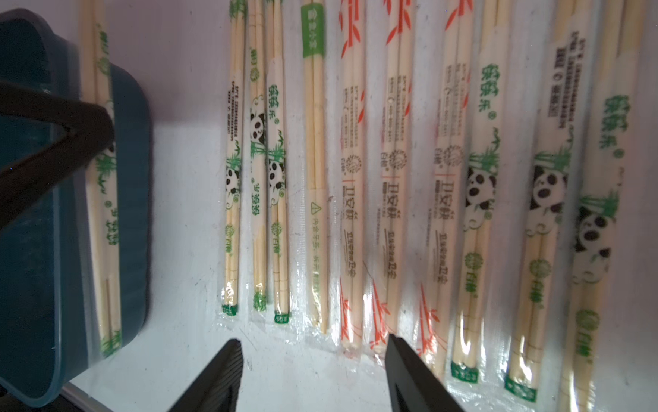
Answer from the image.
point-to-point distance the surface at 519,70–the surface at 41,302 (cm) = 42.5
the surface at 458,347 z distance from camera (cm) = 12.7
the surface at 292,156–the surface at 423,154 distance (cm) = 7.8
farther from lens, the surface at 519,70 or the surface at 41,302 = surface at 41,302
point-to-point distance the surface at 458,347–the surface at 587,22 (cm) = 14.4
